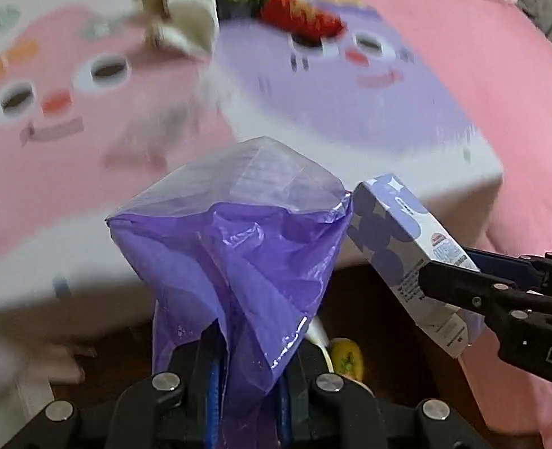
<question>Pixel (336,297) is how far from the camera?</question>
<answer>about 96.9 cm</answer>
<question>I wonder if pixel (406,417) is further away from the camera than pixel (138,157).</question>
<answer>no</answer>
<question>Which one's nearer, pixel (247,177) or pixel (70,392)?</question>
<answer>pixel (247,177)</answer>
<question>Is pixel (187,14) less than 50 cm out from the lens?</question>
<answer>yes</answer>
